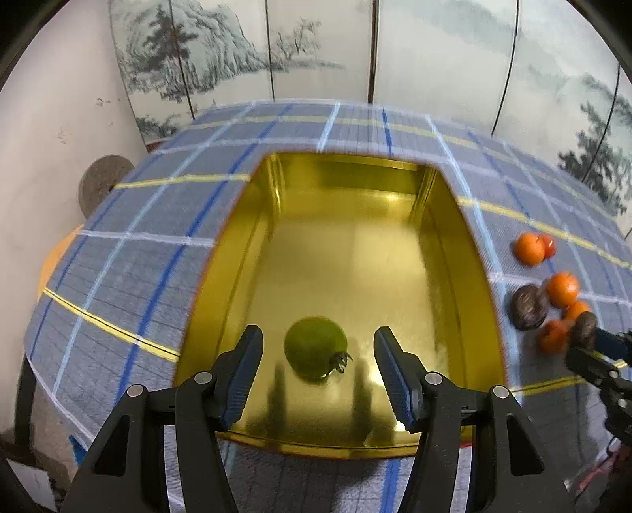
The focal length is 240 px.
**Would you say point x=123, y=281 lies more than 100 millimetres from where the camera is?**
yes

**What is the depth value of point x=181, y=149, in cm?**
The camera is 35.6 centimetres from point x=181, y=149.

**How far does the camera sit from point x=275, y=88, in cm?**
Maybe 88.2 centimetres.

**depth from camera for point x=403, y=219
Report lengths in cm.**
Approximately 22.9 centimetres.

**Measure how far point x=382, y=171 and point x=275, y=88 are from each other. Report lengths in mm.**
I'd say 1012 millimetres.

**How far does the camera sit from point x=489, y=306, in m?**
Roughly 0.123 metres.

